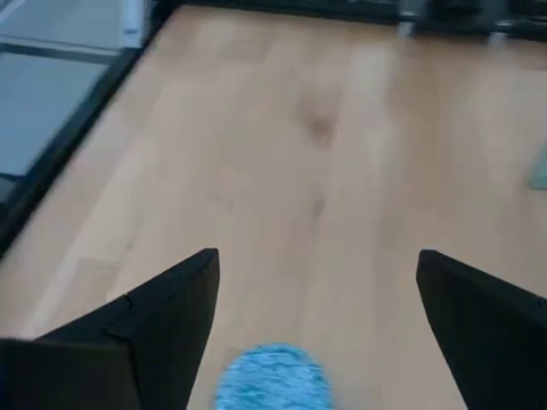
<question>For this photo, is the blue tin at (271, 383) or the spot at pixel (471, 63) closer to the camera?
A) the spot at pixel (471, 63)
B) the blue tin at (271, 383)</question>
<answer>B</answer>
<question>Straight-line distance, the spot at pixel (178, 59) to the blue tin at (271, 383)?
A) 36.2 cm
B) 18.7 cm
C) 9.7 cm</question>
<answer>A</answer>
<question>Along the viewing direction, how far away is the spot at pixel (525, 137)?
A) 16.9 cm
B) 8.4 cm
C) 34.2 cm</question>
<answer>C</answer>
